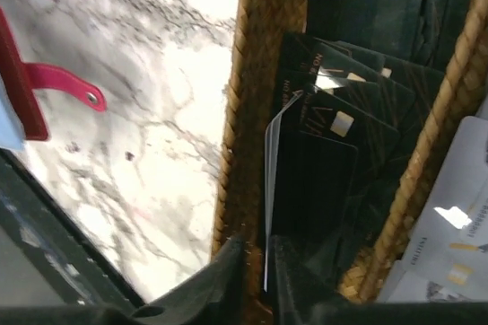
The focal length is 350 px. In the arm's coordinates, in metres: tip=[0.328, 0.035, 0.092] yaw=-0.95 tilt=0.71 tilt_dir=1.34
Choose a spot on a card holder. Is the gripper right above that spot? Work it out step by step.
Card holder: at (21, 77)
Spot straight below the gripper: (315, 199)
Error right in the image ≈ -0.191 m
Error up in the image ≈ 0.068 m
Image right, in the arm's axes = (cos(yaw), sin(yaw)) = (cos(-0.95), sin(-0.95)) = (0.582, -0.813)
Image up, in the arm's axes = (-sin(yaw), cos(yaw)) = (0.813, 0.582)
Move = error right × image right + error up × image up = -0.191 × (0.582, -0.813) + 0.068 × (0.813, 0.582) = (-0.056, 0.195) m
Target = tip + move = (0.328, 0.035) + (-0.056, 0.195) = (0.272, 0.230) m
Length of the move = √((-0.056)² + 0.195²) = 0.203 m
Lined up (within 0.02 m)? 0.203 ≥ 0.02, so no
